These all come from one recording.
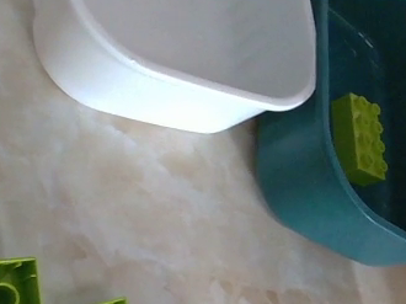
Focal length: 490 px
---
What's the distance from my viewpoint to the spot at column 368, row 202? 39.5 cm or so.
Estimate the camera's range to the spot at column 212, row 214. 29.5 cm from the camera.
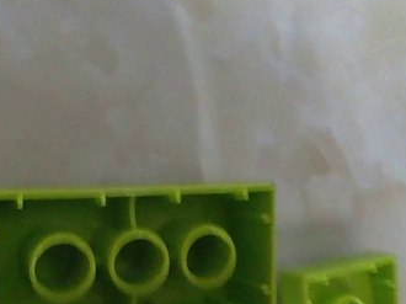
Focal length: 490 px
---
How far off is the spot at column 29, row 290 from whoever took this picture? It's roughly 9.2 cm from the lens.
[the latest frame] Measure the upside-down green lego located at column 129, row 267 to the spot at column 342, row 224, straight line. Estimated: 7.4 cm.
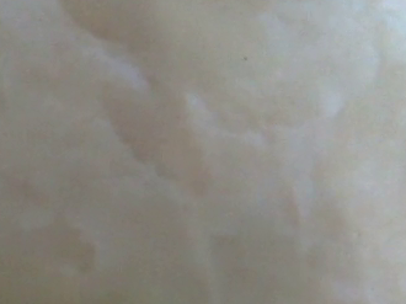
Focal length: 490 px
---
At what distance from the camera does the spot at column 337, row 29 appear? The camera is 12.1 cm from the spot at column 337, row 29.
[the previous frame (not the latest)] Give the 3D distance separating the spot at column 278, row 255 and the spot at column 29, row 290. I'd say 7.3 cm.
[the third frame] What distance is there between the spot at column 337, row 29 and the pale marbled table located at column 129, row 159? About 5.8 cm.
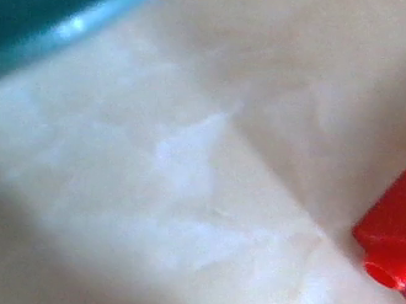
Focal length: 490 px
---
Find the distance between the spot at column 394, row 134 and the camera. The depth is 12.0 cm.
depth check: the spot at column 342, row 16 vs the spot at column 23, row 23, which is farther I'd go with the spot at column 342, row 16.
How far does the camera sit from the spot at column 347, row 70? Maybe 11.6 cm.
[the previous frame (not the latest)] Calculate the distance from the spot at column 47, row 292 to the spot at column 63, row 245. That's roughly 1.0 cm.
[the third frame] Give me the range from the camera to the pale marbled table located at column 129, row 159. It's roughly 10.0 cm from the lens.
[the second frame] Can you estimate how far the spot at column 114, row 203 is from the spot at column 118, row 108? It comes to 2.8 cm.
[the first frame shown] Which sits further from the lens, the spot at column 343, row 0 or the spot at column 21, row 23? The spot at column 343, row 0 is the more distant one.
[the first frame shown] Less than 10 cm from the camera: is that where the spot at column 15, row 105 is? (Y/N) N
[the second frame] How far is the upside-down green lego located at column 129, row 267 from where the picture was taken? I'd say 10.2 cm.
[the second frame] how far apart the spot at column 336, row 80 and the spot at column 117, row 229 Approximately 8.3 cm.
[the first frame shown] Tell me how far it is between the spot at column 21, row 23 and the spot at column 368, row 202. About 28.3 cm apart.
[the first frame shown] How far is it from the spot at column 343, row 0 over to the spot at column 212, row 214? 24.7 cm
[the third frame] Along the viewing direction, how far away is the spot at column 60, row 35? Close to 9.8 cm.
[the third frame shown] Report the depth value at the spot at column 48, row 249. Roughly 9.2 cm from the viewpoint.
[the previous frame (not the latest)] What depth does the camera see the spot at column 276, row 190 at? Looks like 11.1 cm.
